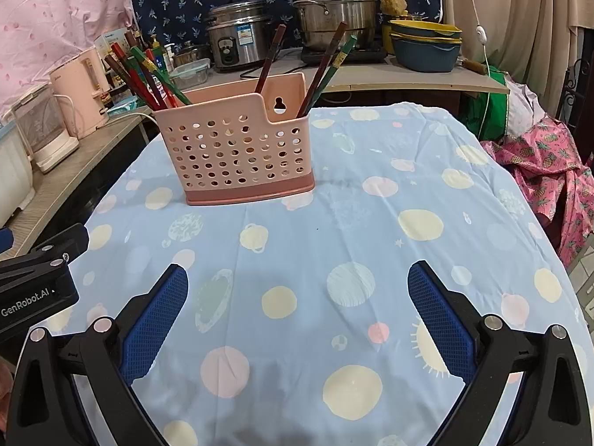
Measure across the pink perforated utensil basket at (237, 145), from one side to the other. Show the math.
Real span ≈ 15.9 cm
Edge pixels: (227, 83), (245, 201)
Span in the image = √((245 − 227)² + (201 − 83)²) = 119 px
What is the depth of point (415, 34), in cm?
61.9
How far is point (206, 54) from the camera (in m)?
1.034
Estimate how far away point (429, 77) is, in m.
0.660
